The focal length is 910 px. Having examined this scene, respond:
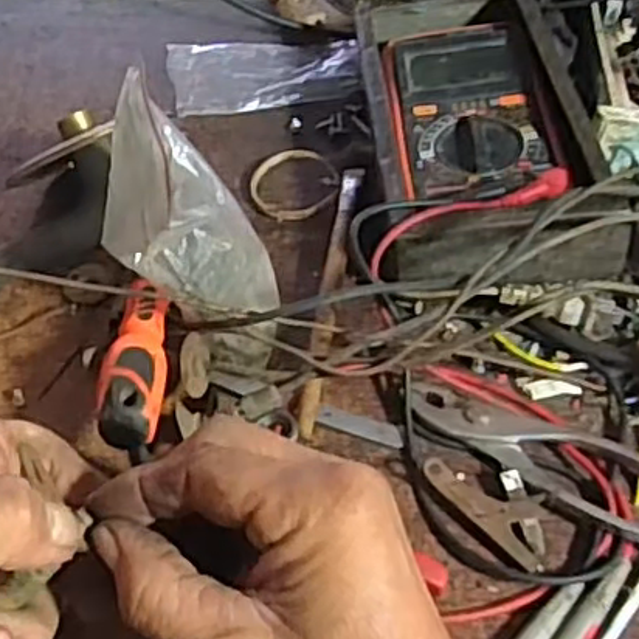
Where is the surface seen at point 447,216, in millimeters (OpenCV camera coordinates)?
(59, -51, 441)

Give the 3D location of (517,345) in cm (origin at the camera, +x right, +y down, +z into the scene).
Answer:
(9.4, 1.0, 46.3)

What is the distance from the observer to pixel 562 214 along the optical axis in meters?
0.382

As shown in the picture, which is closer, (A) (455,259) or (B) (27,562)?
(B) (27,562)

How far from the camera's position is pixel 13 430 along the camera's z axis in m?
0.293

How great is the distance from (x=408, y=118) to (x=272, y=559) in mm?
316

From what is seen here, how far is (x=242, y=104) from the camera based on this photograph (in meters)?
0.579

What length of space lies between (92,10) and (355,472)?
0.513 m

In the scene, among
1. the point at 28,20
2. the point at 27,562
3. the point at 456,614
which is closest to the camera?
the point at 27,562

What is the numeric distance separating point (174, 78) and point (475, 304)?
0.839 ft

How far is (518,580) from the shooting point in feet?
1.267

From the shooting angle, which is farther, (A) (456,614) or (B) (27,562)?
(A) (456,614)

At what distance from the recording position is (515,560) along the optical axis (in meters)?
0.388

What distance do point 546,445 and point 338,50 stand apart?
31.9 centimetres

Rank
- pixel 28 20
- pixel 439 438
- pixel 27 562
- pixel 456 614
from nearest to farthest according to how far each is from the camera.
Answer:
pixel 27 562
pixel 456 614
pixel 439 438
pixel 28 20

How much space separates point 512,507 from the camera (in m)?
0.400

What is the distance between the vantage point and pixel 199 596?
0.874 feet

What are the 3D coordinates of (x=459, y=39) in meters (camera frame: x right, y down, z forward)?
(0.084, -0.173, 0.558)

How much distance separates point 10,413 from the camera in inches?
16.47

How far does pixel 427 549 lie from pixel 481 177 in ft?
0.630

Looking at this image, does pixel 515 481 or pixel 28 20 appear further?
pixel 28 20

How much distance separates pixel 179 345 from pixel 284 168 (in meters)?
0.179

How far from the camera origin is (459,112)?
0.513 metres
